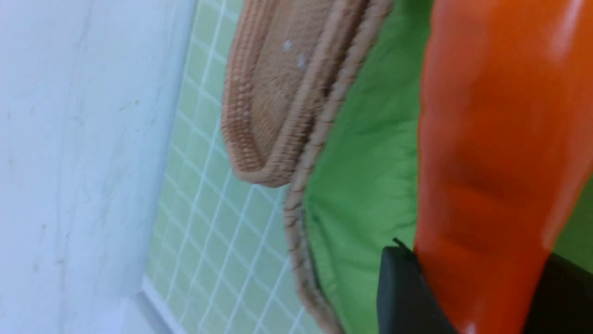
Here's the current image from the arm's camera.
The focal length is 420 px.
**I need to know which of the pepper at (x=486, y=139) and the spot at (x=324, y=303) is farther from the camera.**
The spot at (x=324, y=303).

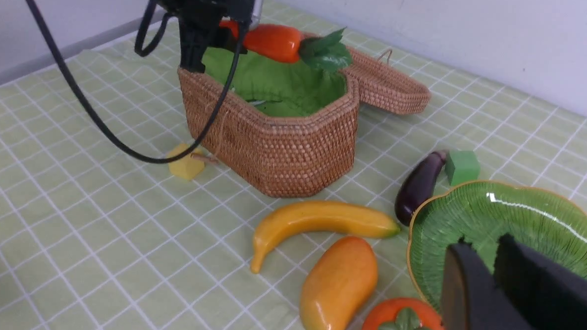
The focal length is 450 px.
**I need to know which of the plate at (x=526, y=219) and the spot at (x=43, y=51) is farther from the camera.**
The spot at (x=43, y=51).

